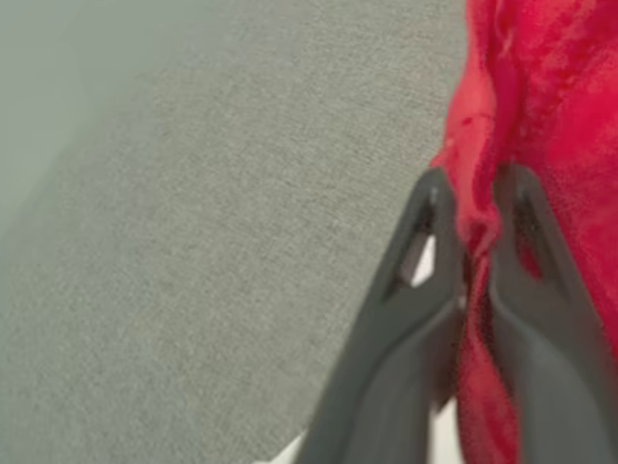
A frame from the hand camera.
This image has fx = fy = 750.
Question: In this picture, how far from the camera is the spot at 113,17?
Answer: I'd say 96 centimetres.

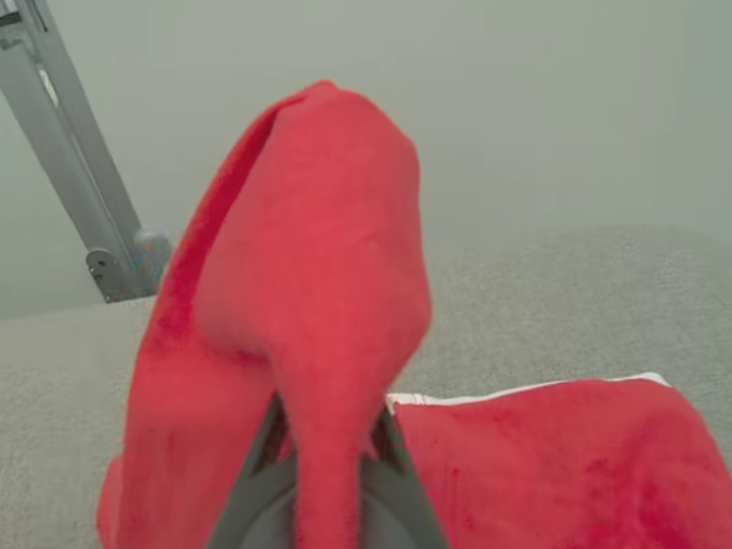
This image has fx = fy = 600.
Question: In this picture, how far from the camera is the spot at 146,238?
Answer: I'd say 70 centimetres.

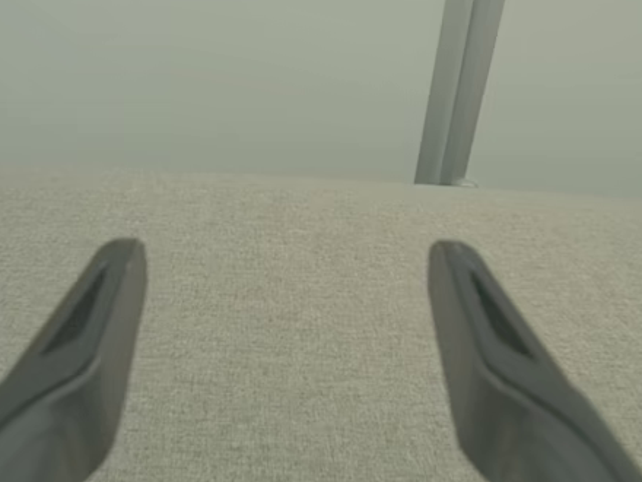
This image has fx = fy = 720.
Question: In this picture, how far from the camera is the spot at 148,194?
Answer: I'd say 48 centimetres.

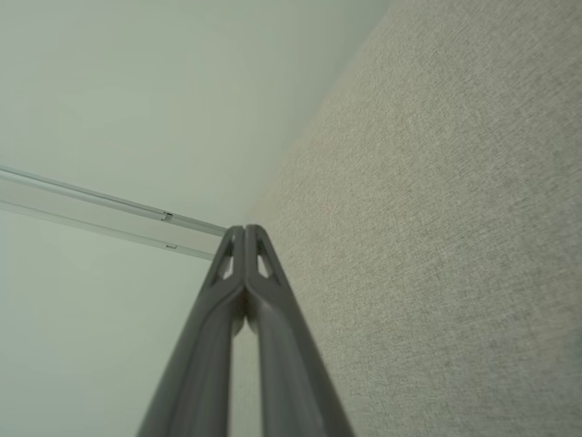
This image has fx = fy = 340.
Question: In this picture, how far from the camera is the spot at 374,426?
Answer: I'd say 24 centimetres.

